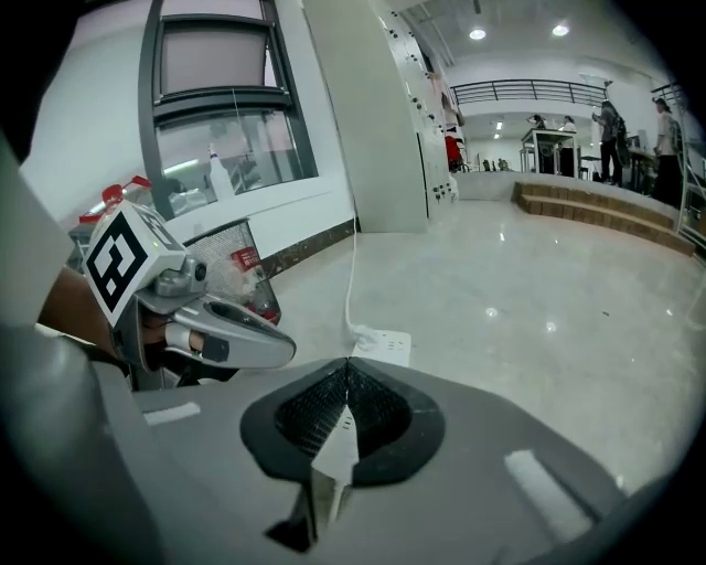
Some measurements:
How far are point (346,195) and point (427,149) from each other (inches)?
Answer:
20 in
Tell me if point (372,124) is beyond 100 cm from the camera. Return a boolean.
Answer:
false
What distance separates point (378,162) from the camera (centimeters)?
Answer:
73 cm
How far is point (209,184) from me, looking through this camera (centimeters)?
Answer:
50 cm
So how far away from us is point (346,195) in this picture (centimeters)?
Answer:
93 cm
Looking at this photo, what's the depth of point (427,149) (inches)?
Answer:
27 in
